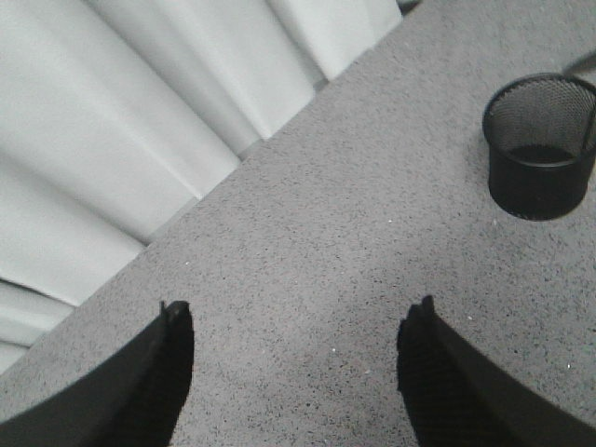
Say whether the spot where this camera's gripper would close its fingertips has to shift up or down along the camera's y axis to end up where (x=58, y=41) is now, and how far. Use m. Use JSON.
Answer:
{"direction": "up", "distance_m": 0.157}

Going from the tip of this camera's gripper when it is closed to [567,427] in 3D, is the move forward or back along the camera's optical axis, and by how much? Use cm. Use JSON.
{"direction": "back", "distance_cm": 4.9}

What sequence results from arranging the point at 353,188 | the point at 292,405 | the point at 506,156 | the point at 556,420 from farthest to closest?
the point at 353,188
the point at 292,405
the point at 506,156
the point at 556,420

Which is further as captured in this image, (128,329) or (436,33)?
(436,33)

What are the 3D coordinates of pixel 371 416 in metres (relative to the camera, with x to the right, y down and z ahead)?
(0.060, 0.176, 0.385)

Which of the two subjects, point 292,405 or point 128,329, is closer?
point 292,405

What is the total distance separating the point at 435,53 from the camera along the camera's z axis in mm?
551

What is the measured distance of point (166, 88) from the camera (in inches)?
17.60

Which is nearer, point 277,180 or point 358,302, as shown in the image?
point 358,302

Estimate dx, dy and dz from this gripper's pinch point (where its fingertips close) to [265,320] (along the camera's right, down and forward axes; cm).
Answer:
(-3.2, 8.2, 34.2)

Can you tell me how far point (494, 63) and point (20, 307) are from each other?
1.908ft

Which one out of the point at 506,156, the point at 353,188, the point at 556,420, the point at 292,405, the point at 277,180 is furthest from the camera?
the point at 277,180

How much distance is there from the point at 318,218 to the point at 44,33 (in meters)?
0.294

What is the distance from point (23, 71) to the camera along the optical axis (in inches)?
15.09

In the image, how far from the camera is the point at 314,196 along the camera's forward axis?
1.676 ft

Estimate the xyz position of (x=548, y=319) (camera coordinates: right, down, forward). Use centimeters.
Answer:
(20.3, 9.3, 37.6)

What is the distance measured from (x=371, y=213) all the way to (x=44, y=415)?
1.399 ft

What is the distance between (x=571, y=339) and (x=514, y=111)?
188mm

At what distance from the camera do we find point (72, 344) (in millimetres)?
522

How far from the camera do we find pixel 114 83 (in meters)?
0.400

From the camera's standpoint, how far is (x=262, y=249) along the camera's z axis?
0.500m

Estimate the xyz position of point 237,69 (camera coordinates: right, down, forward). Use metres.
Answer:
(-0.063, -0.140, 0.477)

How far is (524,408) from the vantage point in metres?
0.072

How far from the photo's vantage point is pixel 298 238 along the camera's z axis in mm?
491

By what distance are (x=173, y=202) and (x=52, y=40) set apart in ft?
0.769

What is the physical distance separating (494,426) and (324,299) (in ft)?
1.264

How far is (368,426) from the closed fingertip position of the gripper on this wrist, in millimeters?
311
